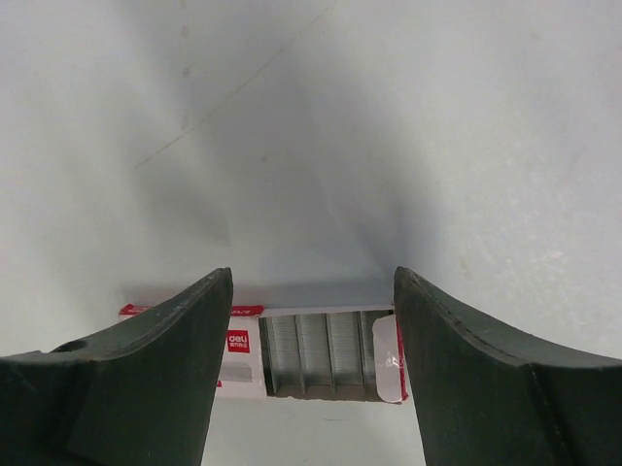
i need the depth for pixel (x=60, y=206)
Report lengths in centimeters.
17.0 cm
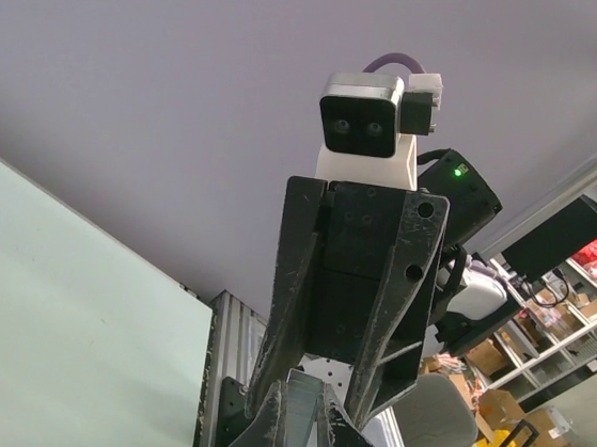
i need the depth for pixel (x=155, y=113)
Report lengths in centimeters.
65.1 cm
